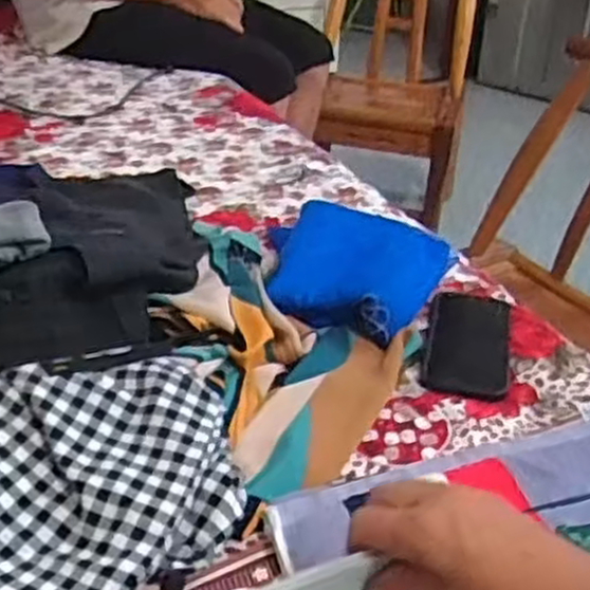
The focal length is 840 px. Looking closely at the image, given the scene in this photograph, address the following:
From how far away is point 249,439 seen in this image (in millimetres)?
660

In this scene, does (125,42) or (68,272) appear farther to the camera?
(125,42)

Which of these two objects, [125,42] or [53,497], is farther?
[125,42]

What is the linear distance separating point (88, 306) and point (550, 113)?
2.669ft

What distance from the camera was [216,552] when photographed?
1.889 ft

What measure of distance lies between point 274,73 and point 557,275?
59.0 centimetres

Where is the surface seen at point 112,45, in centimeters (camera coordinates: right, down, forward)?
(-31.0, -42.4, 144.9)

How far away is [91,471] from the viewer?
1.956ft

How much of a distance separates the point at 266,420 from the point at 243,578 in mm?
138

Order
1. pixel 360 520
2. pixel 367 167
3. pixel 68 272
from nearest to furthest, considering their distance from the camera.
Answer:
pixel 360 520
pixel 68 272
pixel 367 167

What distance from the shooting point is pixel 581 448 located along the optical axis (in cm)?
63.4

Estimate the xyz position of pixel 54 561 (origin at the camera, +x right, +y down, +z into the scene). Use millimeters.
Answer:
(-152, 169, 552)

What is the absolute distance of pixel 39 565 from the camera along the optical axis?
550 mm

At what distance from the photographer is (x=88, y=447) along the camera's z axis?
615mm

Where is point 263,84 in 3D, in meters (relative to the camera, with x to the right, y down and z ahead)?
(-0.054, -0.366, 1.460)

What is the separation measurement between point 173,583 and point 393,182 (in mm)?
1630

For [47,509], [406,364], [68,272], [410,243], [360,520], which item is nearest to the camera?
[360,520]

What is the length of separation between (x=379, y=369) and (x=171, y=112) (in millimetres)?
672

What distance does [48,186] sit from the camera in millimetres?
988

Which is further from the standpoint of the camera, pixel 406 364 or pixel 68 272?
pixel 406 364

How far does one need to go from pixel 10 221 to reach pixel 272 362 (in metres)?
0.247

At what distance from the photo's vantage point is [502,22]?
2.491 meters

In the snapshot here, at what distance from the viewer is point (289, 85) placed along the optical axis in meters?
1.446
